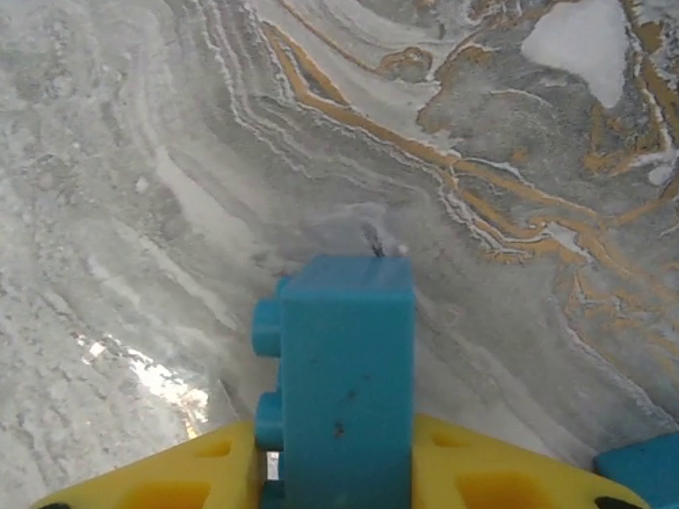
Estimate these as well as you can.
How far is the surface at [649, 185] from me, looking through this camera (cm)? Round it. Say it as you would aloud.

ten centimetres

Seen from the camera, which is farther off, the surface at [611, 373] or the light blue brick at pixel [344, 386]?

the surface at [611, 373]

Report the point-to-point distance between the light blue brick at pixel [344, 386] and the surface at [406, 264]. Give it in cm. Round it. Say it as you would aloud.

three centimetres

How far off is the surface at [139, 410] from whoever took this picture (cm)? Round it. Say it as you would aloud.

eleven centimetres

Please estimate how far the surface at [553, 383] lies from the surface at [649, 185]. Give it in cm. Round it. Say it as you would aloud.

four centimetres

At what distance from the camera does the surface at [14, 462] appear (cm)? Round it. Say it as you would aloud.

eleven centimetres

the depth at the surface at [59, 329] (cm)? Round it. Say it as you would aloud.

eleven centimetres

Looking at this photo, what's the depth of the surface at [406, 264] (cm)? Round it. Say it as you would aloud.

ten centimetres

